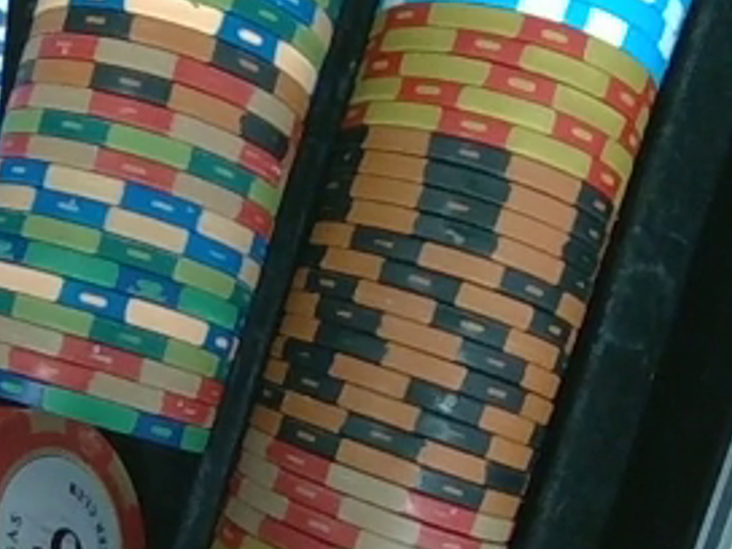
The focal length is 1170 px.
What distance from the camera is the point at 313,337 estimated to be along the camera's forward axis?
0.521 feet

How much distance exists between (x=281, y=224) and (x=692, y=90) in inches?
2.30

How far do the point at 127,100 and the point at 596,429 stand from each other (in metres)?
0.08

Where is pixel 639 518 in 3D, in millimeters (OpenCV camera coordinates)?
(36, 33, 167)

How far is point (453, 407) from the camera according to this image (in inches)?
6.04

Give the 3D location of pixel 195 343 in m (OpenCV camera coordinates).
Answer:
(-0.022, 0.009, 0.148)

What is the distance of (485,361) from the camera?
15.5cm

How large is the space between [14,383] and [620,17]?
89 mm

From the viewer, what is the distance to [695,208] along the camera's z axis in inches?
6.93

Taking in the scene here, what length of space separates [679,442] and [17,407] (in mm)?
88

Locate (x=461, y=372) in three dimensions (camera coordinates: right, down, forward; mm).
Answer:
(11, 13, 154)

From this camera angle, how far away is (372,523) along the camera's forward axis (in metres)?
0.15

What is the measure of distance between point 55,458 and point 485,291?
0.06 m

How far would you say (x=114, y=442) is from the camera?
16.3 centimetres

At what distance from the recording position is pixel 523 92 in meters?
0.16

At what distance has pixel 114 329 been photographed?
5.60 inches

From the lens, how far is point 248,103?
150 mm
